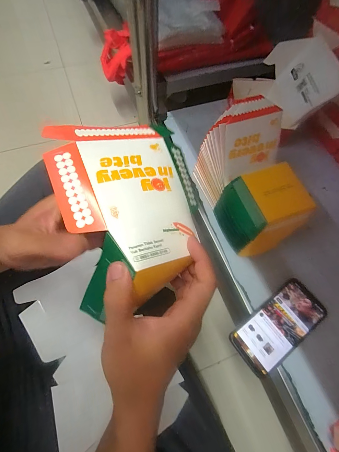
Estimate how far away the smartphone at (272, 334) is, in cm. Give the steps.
Edges: (243, 359), (313, 295)
Physical size parallel to the image plane ≈ 16.3 cm
Apparent size = √((313 − 243)² + (359 − 295)²) = 95 px
Focal length ≈ 230 px
Depth = focal length × physical size ÷ apparent size = 230 × 16.3 ÷ 95 = 39.5 cm
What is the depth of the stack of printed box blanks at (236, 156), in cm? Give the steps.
Edges: (194, 176), (282, 111)
Physical size parallel to the image plane ≈ 20.9 cm
Apparent size = √((282 − 194)² + (176 − 111)²) = 109 px
Depth = focal length × physical size ÷ apparent size = 230 × 20.9 ÷ 109 = 44.1 cm
